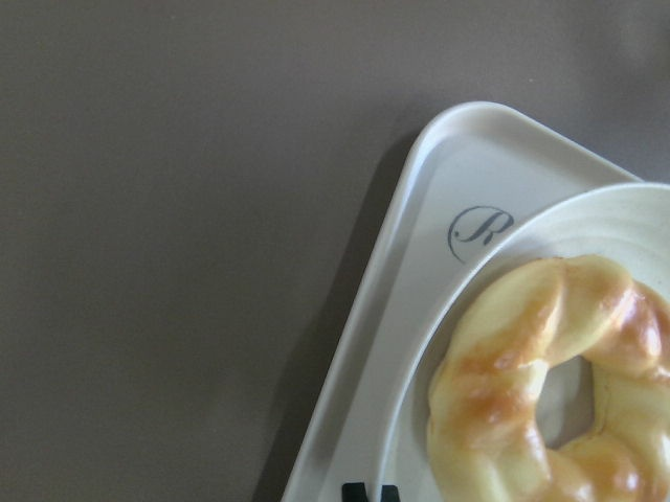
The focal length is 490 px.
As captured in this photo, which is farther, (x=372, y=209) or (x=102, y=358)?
(x=372, y=209)

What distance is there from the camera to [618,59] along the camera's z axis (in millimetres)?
237

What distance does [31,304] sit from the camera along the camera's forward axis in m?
0.152

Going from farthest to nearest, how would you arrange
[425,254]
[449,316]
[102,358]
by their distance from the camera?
[425,254] > [449,316] > [102,358]

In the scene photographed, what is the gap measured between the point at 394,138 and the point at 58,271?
13.0 centimetres

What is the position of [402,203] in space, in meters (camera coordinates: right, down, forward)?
(0.027, -0.020, 0.193)

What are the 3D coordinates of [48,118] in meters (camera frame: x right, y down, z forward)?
(-0.093, -0.044, 0.158)

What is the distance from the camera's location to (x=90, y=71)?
163 mm

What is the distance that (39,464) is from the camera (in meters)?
0.150

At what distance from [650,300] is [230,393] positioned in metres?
0.158

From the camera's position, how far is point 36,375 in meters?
0.151

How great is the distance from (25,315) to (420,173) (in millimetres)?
149

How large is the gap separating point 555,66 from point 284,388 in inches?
7.39

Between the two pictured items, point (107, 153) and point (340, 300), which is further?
point (340, 300)

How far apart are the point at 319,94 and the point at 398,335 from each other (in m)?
0.098

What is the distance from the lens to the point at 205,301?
166mm

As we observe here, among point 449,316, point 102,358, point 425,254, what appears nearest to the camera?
point 102,358

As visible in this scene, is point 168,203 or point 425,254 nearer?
point 168,203

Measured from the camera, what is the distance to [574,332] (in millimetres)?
164

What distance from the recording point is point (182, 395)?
16.3cm

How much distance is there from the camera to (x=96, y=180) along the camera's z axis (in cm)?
16.0

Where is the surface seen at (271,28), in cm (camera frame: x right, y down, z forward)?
(-2.4, -8.5, 18.4)

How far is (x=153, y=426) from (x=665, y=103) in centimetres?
27.4
